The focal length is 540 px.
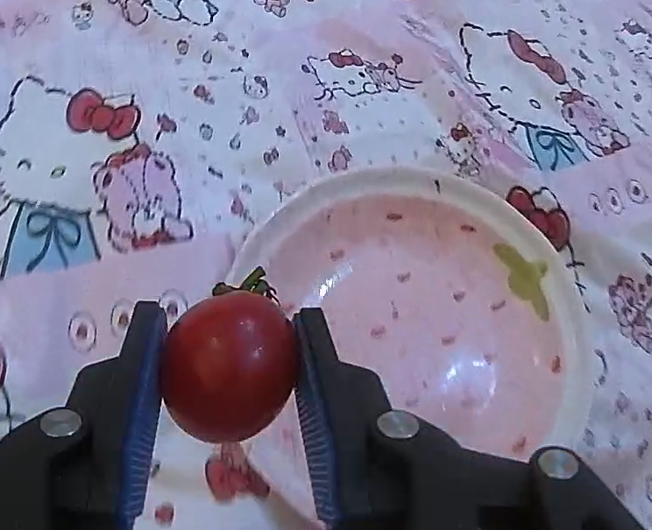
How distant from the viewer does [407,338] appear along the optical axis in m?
0.282

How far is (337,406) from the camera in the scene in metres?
0.091

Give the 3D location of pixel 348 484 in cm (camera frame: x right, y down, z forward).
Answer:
(0.4, 3.3, 7.7)

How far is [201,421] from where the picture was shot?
10.3 cm

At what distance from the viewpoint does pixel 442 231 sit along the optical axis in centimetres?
30.8

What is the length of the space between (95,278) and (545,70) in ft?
1.154

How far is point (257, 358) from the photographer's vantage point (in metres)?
0.104

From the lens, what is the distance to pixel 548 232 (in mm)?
316

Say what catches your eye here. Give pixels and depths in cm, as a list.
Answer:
- tomato (230, 366): 10.2 cm
- pink bowl (556, 272): 29.2 cm

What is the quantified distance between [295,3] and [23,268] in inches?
10.81

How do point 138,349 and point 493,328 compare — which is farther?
point 493,328

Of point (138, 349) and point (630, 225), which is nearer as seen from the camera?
point (138, 349)

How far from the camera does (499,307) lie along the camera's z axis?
301mm

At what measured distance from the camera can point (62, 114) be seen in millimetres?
278

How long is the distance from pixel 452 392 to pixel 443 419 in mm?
15

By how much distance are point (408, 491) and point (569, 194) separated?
306mm

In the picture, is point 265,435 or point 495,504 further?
point 265,435

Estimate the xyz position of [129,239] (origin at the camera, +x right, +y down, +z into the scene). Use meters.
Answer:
(-0.096, -0.011, 0.252)
